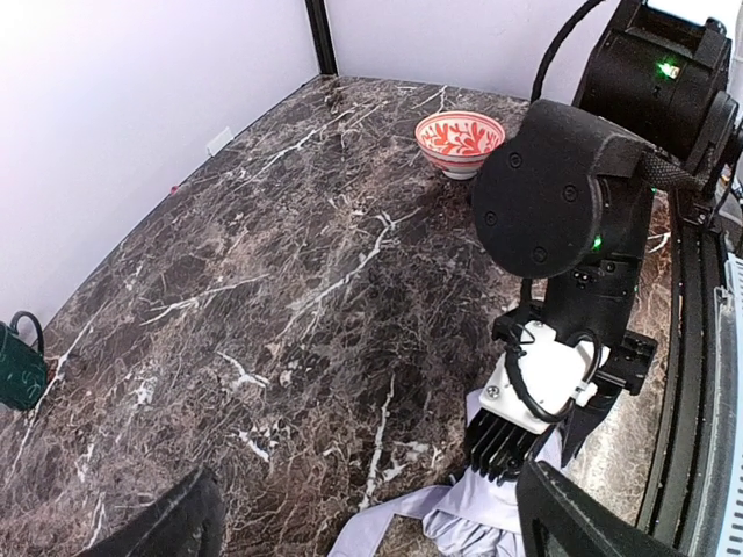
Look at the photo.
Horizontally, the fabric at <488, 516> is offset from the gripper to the right.
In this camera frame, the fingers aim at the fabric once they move down.
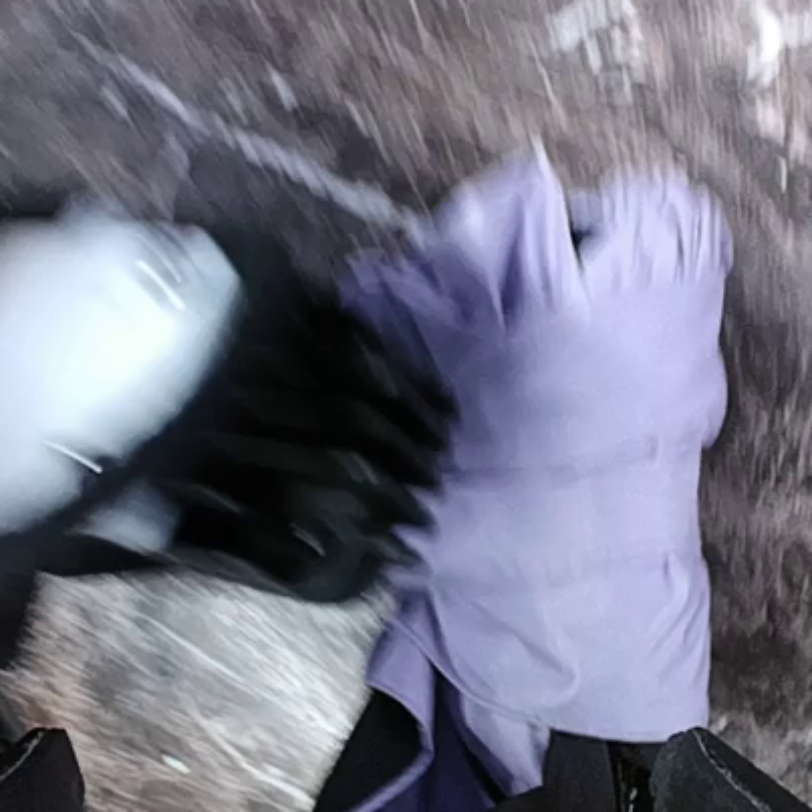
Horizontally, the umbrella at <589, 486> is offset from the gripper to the right.
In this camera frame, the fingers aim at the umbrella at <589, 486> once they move up.
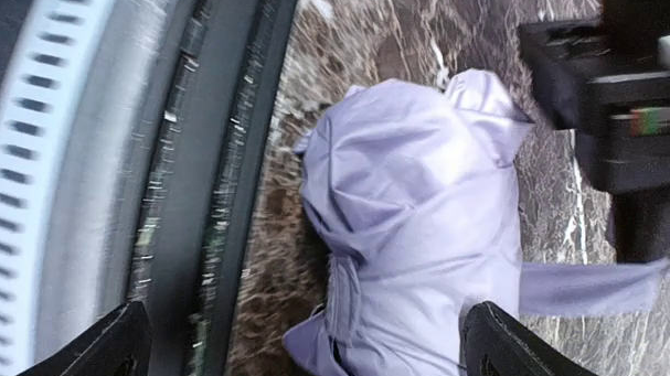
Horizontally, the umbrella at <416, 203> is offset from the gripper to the right.
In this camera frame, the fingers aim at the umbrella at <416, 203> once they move up.
